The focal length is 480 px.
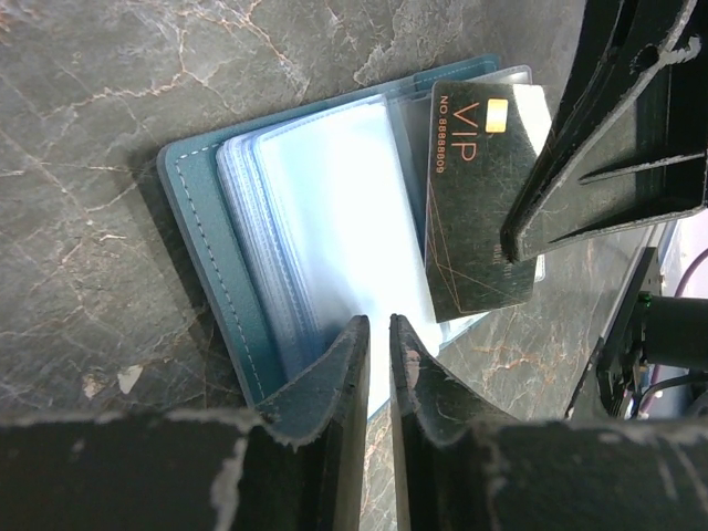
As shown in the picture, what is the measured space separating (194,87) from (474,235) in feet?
0.348

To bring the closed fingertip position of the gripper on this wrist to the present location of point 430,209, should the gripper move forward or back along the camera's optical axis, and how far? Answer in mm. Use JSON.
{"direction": "forward", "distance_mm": 19}

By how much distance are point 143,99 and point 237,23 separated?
35 millimetres

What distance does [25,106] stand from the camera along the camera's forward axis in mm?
94

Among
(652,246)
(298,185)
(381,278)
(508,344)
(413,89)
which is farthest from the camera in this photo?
(652,246)

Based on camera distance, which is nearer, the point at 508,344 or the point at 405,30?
the point at 405,30

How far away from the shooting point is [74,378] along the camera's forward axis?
101mm

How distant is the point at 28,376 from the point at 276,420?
0.181 ft

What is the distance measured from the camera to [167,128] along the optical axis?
0.114 meters

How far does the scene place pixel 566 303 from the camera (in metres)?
0.309

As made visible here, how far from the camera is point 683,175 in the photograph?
181mm

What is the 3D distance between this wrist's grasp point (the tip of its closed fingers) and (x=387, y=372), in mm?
21

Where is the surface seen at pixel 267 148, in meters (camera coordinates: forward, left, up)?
(0.119, 0.021, 0.029)

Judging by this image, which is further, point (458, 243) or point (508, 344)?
point (508, 344)

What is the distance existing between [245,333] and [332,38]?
9.5 centimetres

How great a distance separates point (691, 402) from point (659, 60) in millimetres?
632

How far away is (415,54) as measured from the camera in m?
0.182

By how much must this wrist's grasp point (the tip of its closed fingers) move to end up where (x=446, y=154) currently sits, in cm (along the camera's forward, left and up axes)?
(1.7, -2.5, 5.8)

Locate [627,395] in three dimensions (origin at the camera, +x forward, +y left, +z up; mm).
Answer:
(398, -237, -113)

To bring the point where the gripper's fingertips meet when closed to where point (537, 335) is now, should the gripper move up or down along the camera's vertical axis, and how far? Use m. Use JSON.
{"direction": "down", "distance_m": 0.022}

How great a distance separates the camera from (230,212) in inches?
4.62

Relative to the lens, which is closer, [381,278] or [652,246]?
[381,278]

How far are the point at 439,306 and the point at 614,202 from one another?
0.271 feet

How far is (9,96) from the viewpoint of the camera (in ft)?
0.302

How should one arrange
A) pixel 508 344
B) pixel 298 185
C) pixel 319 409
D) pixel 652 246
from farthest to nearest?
1. pixel 652 246
2. pixel 508 344
3. pixel 298 185
4. pixel 319 409

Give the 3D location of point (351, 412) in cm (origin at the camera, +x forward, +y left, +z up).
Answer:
(8.2, 0.0, -2.5)

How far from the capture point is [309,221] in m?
0.129
